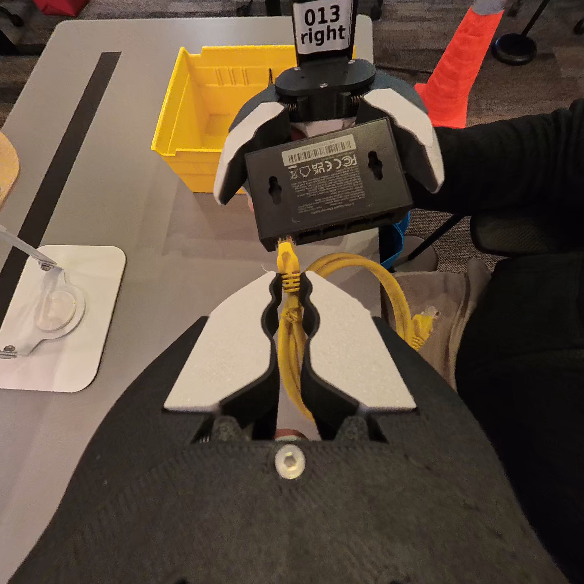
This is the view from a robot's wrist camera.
1. How far does the camera sit from the grey table at pixel x=126, y=189? [cm]
44.7 cm
2. Estimate the camera's range to the orange cone at pixel x=458, y=69. [cm]
111.1 cm
3. i need the depth for the switch at pixel x=328, y=186
[cm]
13.4 cm
4. What's the distance to the yellow bin at pixel x=202, y=126 from the camera position? [cm]
46.5 cm
5. Checking: how far is the spot at pixel x=129, y=373 from the spot at pixel x=215, y=279? [cm]
18.0 cm
